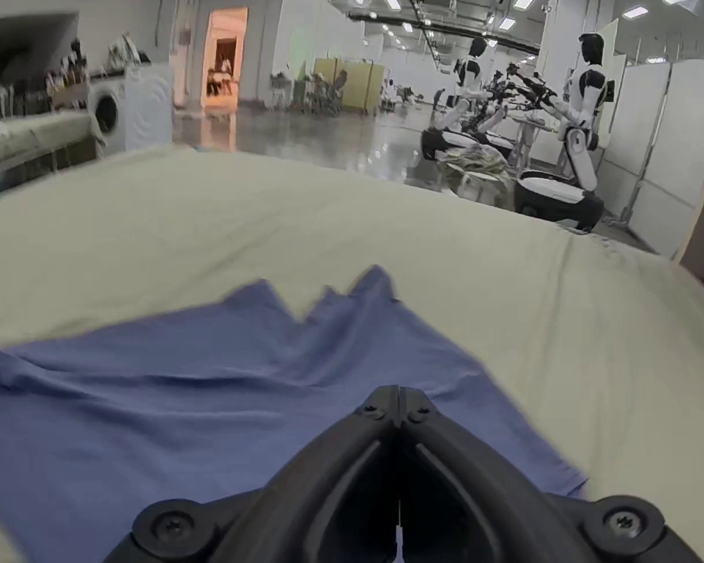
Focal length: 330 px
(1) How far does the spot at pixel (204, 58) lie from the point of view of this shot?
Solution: About 5984 millimeters.
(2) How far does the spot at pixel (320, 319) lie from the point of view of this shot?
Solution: About 369 millimeters.
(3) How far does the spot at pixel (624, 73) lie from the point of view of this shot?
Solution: About 2409 millimeters.
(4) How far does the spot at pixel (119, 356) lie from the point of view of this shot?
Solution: About 278 millimeters.
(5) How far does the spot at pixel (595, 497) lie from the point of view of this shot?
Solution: About 196 millimeters.
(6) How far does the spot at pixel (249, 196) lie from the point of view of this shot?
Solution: About 693 millimeters.
